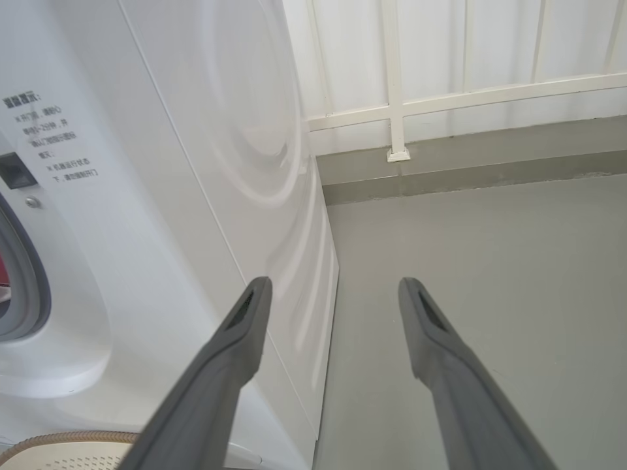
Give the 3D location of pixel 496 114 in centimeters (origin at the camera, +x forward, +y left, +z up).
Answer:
(104.0, -61.1, 40.3)

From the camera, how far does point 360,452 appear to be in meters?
0.45

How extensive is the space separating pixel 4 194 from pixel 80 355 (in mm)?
194

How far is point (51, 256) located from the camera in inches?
10.03

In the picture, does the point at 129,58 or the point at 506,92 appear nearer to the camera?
the point at 129,58

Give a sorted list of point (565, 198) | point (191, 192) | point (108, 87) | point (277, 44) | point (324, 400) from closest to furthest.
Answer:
point (108, 87) → point (191, 192) → point (277, 44) → point (324, 400) → point (565, 198)

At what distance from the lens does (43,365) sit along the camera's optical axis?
36.8 centimetres

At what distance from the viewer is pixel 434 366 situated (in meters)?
0.07

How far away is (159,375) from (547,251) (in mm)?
755

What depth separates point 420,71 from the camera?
94.8cm

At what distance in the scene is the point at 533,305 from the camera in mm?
573

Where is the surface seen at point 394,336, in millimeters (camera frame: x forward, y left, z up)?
(588, -150, -188)

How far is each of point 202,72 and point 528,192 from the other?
90.4 centimetres

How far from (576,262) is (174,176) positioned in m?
0.76

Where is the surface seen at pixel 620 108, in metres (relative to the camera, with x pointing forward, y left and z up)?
(0.967, -0.996, 0.410)

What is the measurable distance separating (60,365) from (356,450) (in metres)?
0.39

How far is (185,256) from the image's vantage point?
21.6cm

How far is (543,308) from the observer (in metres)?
0.56

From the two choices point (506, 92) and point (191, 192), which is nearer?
point (191, 192)

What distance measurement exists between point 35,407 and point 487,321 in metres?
0.69

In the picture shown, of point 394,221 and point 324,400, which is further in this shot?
point 394,221

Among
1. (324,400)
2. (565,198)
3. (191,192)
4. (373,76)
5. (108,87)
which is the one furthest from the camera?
(373,76)

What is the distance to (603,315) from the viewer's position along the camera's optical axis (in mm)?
521
